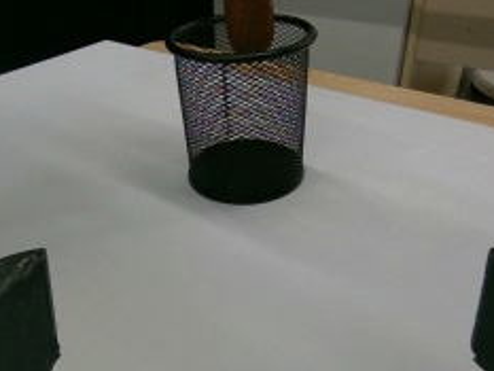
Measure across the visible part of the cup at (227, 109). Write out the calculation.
Real size ≈ 7.8 cm
Edges: (181, 111), (306, 108)
Apparent size = √((306 − 181)² + (111 − 108)²) = 125 px
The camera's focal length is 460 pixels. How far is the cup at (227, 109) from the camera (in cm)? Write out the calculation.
Distance from the camera = focal length × real size / apparent size = 460 × 7.8 / 125 = 28.7 cm
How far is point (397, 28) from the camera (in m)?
1.35
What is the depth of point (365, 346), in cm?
20.8
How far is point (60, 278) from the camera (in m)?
0.26
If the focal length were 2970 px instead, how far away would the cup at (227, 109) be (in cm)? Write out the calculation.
Distance from the camera = focal length × real size / apparent size = 2970 × 7.8 / 125 = 185.3 cm
